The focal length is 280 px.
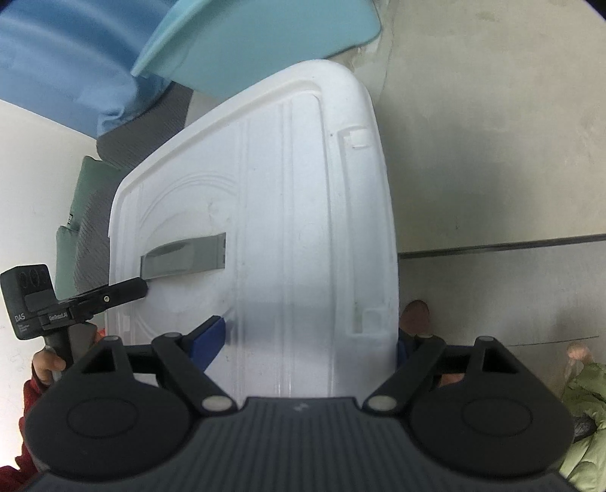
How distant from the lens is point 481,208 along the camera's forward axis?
7.48 inches

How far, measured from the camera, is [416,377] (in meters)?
0.067

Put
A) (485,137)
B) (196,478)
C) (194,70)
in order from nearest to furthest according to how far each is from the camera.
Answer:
(196,478)
(485,137)
(194,70)

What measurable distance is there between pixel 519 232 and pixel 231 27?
1.166 ft

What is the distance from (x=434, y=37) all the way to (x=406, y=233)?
0.812ft

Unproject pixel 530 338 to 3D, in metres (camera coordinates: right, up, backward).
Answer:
(0.164, -0.057, -0.151)

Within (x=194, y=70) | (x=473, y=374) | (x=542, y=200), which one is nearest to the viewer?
(x=473, y=374)

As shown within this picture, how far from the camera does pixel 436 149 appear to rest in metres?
0.220

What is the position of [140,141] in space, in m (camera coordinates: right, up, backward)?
(-0.529, 0.384, -0.756)

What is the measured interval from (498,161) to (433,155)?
5.9cm

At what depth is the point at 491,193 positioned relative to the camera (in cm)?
18.6

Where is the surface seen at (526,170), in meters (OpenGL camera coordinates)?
(0.179, 0.072, -0.168)

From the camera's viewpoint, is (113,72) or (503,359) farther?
(113,72)

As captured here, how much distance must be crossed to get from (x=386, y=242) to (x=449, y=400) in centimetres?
6.8

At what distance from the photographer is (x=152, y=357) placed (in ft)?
0.264

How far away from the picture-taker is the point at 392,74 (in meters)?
0.258

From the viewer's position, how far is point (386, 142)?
25.1 cm

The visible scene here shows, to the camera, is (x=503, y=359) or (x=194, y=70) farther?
(x=194, y=70)

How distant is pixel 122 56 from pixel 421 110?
75.3 cm

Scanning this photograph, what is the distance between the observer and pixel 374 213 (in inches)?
4.41

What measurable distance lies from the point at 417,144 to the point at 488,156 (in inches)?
2.67

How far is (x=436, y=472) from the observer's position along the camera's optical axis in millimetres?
35

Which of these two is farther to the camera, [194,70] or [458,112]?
[194,70]
